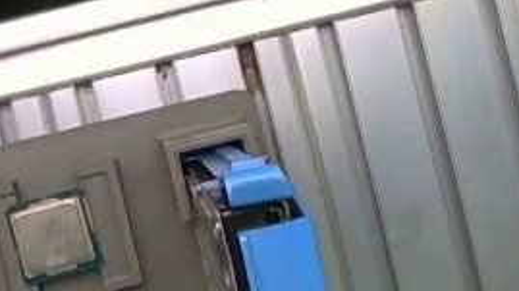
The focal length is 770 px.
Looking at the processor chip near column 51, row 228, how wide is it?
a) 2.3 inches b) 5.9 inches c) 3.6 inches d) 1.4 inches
d
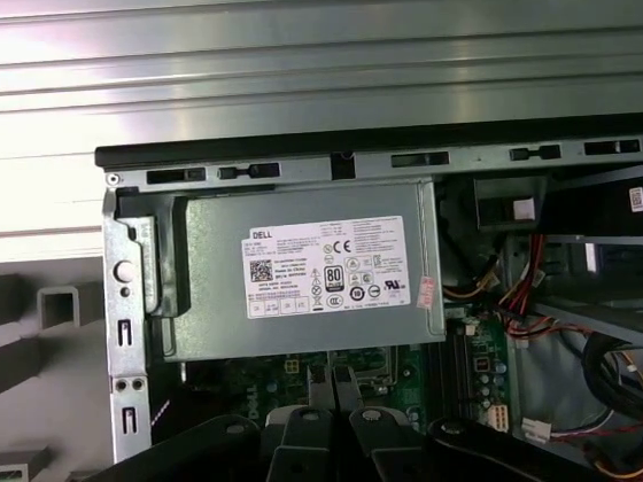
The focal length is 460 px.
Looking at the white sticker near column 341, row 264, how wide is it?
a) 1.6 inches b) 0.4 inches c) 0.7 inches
a
